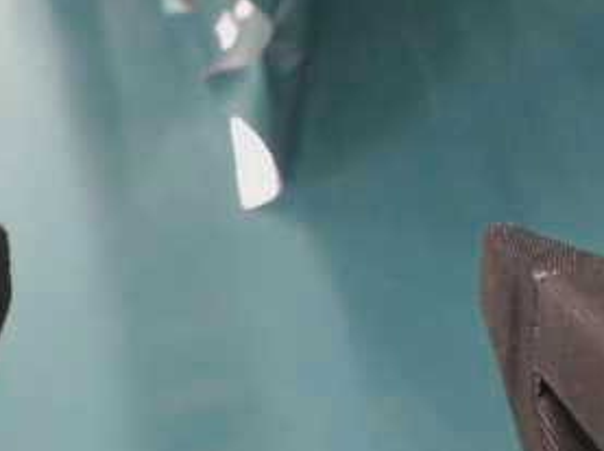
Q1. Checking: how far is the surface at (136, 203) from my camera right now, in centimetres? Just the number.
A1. 37.4

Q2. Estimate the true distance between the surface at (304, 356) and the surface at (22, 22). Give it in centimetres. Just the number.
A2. 12.2

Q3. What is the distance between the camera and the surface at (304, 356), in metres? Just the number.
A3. 0.361

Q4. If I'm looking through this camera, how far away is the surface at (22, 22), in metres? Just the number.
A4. 0.390

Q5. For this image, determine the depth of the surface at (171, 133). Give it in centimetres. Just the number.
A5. 37.9

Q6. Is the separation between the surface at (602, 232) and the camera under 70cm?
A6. yep

